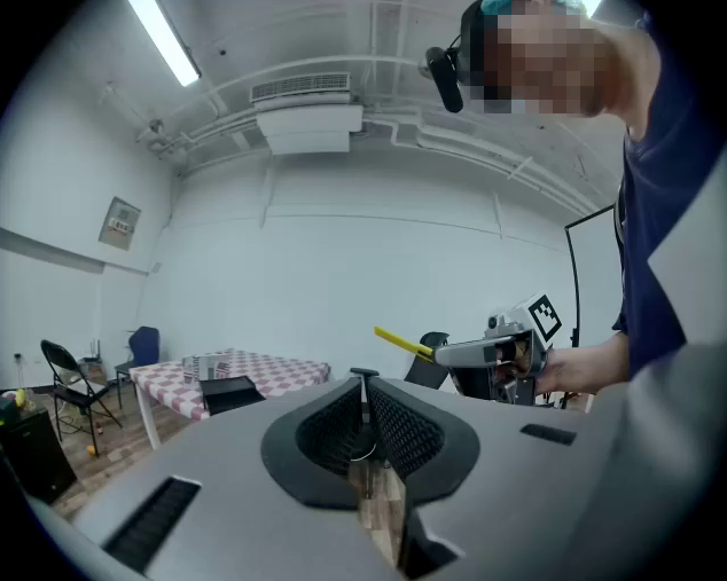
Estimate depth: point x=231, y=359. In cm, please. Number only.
114.2
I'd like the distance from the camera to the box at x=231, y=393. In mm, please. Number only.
573
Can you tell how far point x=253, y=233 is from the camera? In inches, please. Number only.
62.6
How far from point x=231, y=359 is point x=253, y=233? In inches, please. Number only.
49.0
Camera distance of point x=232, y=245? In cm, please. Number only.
157.4
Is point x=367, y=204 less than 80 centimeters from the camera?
No
